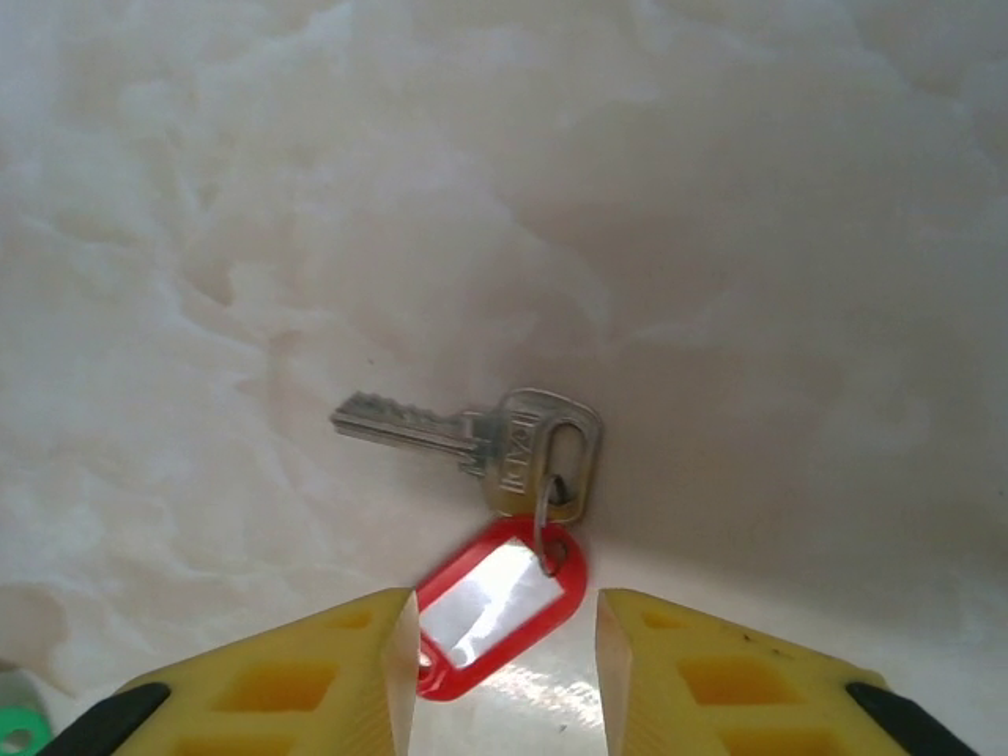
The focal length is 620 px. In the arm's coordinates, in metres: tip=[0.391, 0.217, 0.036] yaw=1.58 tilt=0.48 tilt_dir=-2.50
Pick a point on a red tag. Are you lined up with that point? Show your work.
Red tag: pixel (503, 594)
Where the gripper would land: (542, 568)
Gap right in the image ≈ -0.007 m
Gap up in the image ≈ -0.006 m
Image right, in the arm's axes = (cos(yaw), sin(yaw)) = (cos(1.58), sin(1.58)) = (-0.009, 1.000)
Image up, in the arm's axes = (-sin(yaw), cos(yaw)) = (-1.000, -0.009)
Move = gap right × image right + gap up × image up = -0.007 × (-0.009, 1.000) + (-0.006) × (-1.000, -0.009) = (0.006, -0.007) m
Goal = tip + move = (0.391, 0.217) + (0.006, -0.007) = (0.397, 0.210) m
Length of the move = √(0.006² + (-0.007)²) = 0.009 m
Lined up (within 0.02 m)? 0.009 < 0.02, so yes
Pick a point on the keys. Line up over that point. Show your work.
Keys: pixel (473, 433)
Where the gripper would land: (542, 568)
Gap right in the image ≈ -0.014 m
Gap up in the image ≈ 0.025 m
Image right, in the arm's axes = (cos(yaw), sin(yaw)) = (cos(1.58), sin(1.58)) = (-0.009, 1.000)
Image up, in the arm's axes = (-sin(yaw), cos(yaw)) = (-1.000, -0.009)
Move = gap right × image right + gap up × image up = -0.014 × (-0.009, 1.000) + 0.025 × (-1.000, -0.009) = (-0.025, -0.014) m
Goal = tip + move = (0.391, 0.217) + (-0.025, -0.014) = (0.366, 0.203) m
Length of the move = √((-0.025)² + (-0.014)²) = 0.029 m
Lined up before the move (within 0.02 m)? 0.029 ≥ 0.02, so no
